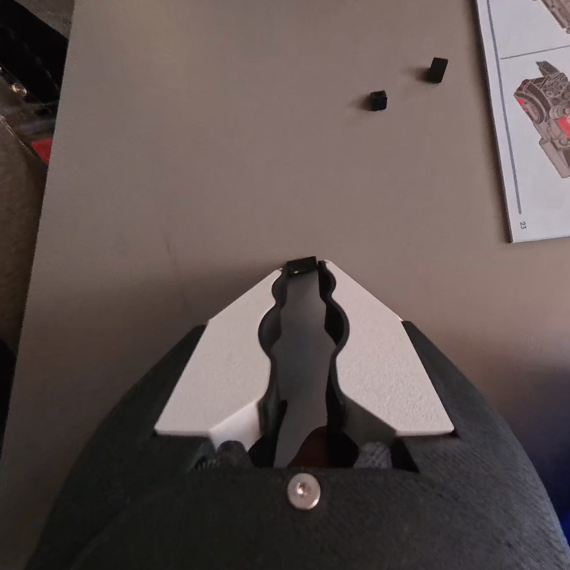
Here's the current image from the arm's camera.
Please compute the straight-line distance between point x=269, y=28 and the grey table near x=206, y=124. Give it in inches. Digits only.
2.6
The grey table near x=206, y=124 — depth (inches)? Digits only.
6.8
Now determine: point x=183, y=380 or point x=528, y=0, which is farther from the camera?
point x=528, y=0
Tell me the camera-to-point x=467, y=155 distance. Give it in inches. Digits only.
5.7
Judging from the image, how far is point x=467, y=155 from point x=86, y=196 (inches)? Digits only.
8.6
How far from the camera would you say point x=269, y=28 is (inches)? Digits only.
6.8
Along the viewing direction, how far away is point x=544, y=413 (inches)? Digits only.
4.9
